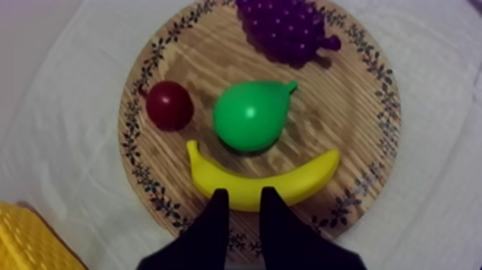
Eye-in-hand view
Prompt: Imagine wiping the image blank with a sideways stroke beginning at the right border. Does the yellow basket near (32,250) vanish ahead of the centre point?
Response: no

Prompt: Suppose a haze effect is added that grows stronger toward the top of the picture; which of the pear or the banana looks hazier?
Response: the pear

